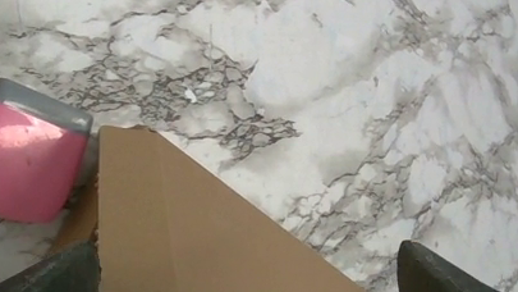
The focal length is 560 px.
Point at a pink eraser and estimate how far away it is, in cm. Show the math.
Location: (28, 135)
Edge pixels: (1, 217), (41, 94)
Apparent size = √((41 − 1)² + (217 − 94)²) = 129 px
True size ≈ 5.2 cm
Depth = focal length × true size / apparent size = 560 × 5.2 / 129 = 22.6 cm
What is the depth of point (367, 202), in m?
0.43
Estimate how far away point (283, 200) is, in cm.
36.0
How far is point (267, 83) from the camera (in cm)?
35.1
